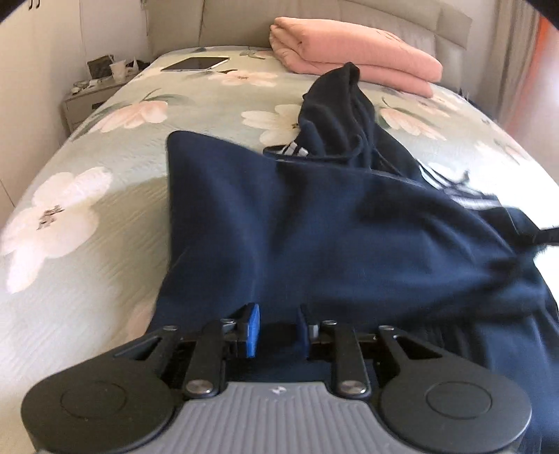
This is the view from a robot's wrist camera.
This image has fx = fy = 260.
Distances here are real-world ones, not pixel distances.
1. The spot at (78, 117) to the spot at (438, 78), how far? Roughly is fine.
approx 169 cm
2. The spot at (78, 117) — depth? Roughly is fine.
Its depth is about 93 cm.
3. The spot at (142, 266) closer than the spot at (464, 161)? (Y/N)
Y
4. hey which is further back, the spot at (159, 150) or the spot at (301, 46)
The spot at (301, 46) is the more distant one.
